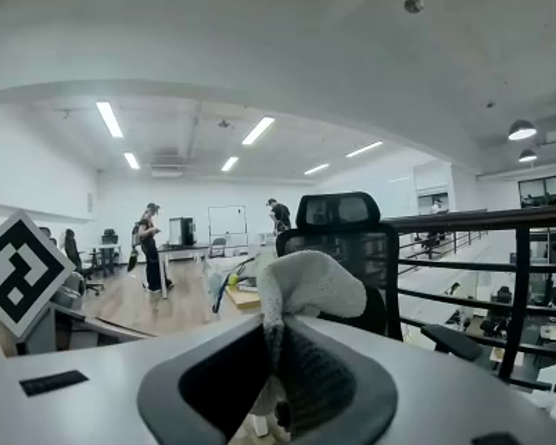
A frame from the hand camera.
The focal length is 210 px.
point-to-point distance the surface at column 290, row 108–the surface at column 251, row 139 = 2.39 metres
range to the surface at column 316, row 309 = 0.11 metres
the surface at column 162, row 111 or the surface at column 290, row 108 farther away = the surface at column 162, row 111
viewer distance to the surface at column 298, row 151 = 4.99 metres
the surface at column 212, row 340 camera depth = 0.08 metres
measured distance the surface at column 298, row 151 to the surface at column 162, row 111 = 3.17 metres
